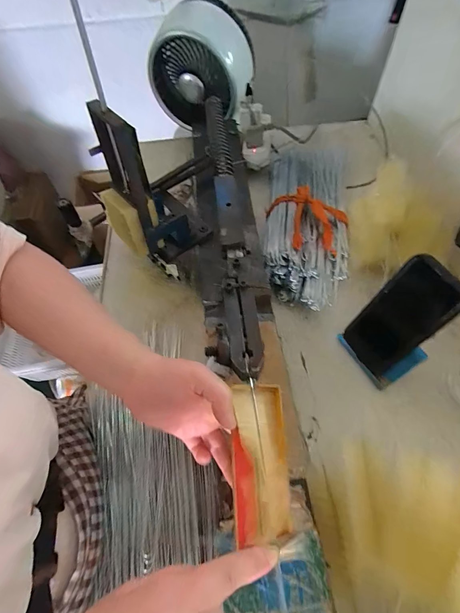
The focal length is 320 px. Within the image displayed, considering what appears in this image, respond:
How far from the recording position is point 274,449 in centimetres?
28.2

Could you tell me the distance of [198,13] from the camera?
68.0cm

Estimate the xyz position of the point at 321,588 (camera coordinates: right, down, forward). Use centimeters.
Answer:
(8.8, 27.3, 29.1)

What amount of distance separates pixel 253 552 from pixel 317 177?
0.65 m

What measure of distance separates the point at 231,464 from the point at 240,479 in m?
0.03

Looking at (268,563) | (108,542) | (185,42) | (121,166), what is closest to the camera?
(268,563)

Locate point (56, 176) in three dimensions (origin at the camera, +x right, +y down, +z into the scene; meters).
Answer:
(-0.752, -0.556, 1.416)

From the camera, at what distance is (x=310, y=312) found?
0.52 meters

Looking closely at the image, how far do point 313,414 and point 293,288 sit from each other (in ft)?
0.64

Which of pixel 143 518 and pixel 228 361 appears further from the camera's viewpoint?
pixel 143 518

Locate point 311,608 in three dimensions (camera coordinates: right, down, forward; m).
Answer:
(0.077, 0.285, 0.283)

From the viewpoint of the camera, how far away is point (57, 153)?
1.36 metres

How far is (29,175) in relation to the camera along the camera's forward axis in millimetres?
1418

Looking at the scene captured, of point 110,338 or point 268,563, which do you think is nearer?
point 268,563

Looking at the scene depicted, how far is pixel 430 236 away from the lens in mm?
508

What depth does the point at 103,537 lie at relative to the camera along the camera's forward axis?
33.2 cm

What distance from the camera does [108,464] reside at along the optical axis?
0.40 m

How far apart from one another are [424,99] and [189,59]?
0.48m

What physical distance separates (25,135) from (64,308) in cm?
142.5

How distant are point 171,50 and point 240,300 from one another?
64.9 cm

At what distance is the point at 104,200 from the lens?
440 mm

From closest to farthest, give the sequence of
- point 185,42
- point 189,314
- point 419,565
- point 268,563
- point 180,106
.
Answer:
point 268,563 → point 419,565 → point 189,314 → point 185,42 → point 180,106

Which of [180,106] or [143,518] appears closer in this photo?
[143,518]
